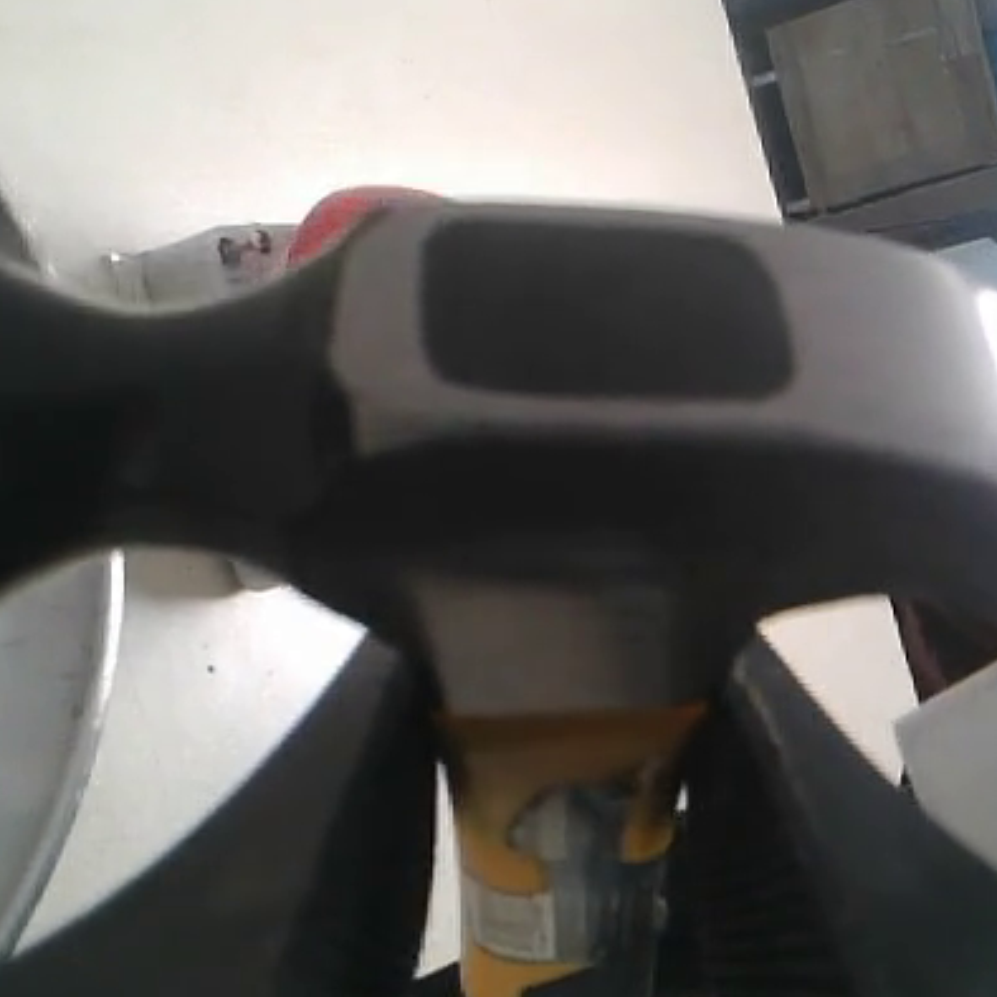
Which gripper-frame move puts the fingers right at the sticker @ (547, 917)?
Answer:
0.003 metres to the left, 0.008 metres down and 0.017 metres back
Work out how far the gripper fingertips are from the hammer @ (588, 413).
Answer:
approximately 0.065 metres
